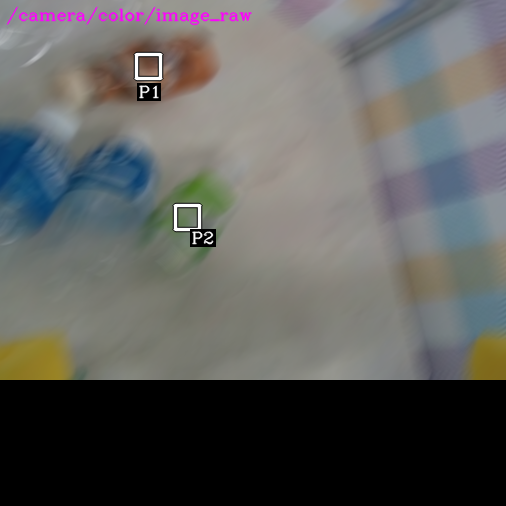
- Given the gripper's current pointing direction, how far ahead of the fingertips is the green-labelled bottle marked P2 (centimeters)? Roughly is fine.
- Approximately 24 cm.
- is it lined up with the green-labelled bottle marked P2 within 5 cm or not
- Nope.
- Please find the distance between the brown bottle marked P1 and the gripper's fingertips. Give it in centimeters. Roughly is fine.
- Approximately 34 cm.
